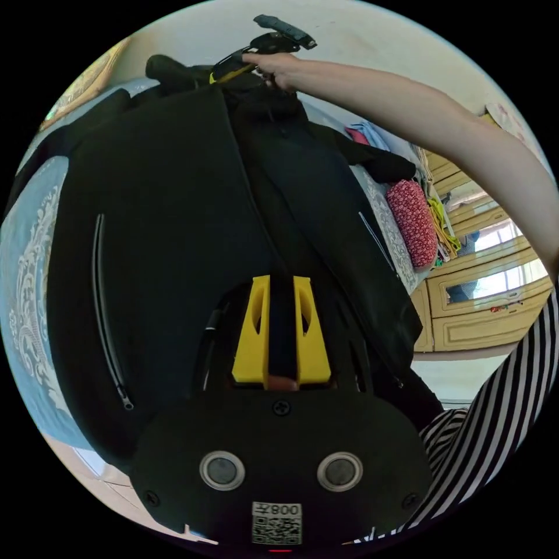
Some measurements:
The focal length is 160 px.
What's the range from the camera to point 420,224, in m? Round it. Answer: Approximately 0.56 m
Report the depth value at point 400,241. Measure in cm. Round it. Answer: Approximately 61 cm
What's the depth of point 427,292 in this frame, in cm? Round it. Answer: Approximately 143 cm
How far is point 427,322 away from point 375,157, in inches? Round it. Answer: Approximately 74 in
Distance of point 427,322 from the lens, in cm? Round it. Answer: Approximately 147 cm
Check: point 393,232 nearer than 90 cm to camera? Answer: Yep
